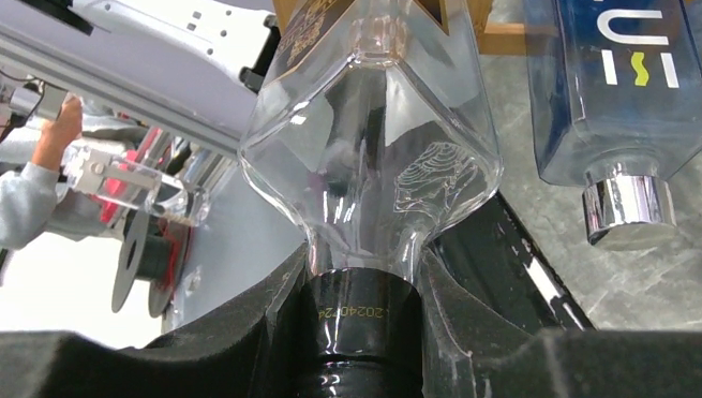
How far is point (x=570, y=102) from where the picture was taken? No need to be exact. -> Looks like 8 inches.
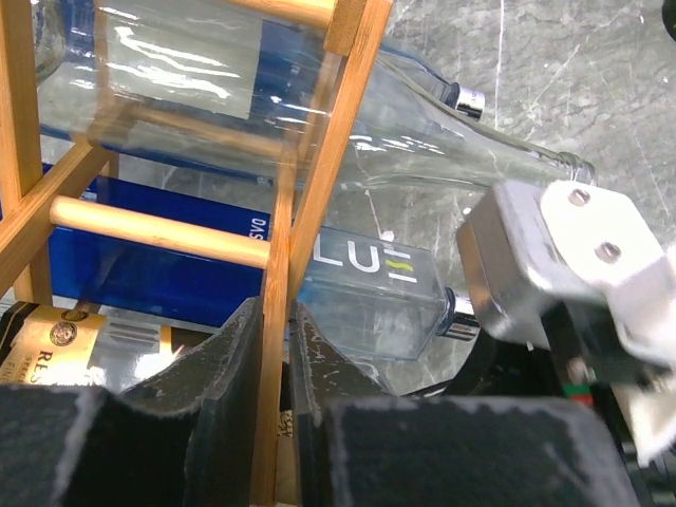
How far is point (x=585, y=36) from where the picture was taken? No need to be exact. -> Looks like 19 inches.
